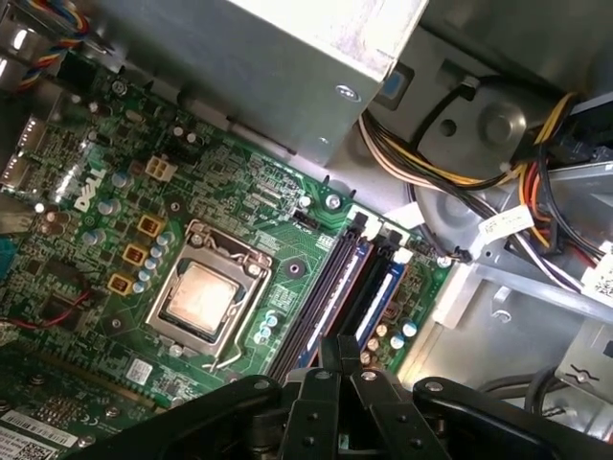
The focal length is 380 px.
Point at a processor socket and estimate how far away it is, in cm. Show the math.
Location: (214, 287)
Edges: (185, 346), (235, 240)
Size in the image = √((235 - 185)² + (346 - 240)²) = 117 px
Physical size ≈ 6.6 cm
Depth = focal length · physical size / size in the image = 380 · 6.6 / 117 = 21.4 cm
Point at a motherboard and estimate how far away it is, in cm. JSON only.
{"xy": [175, 264], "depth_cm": 20.8}
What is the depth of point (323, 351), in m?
0.14
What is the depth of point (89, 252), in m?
0.21
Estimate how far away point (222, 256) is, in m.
0.21
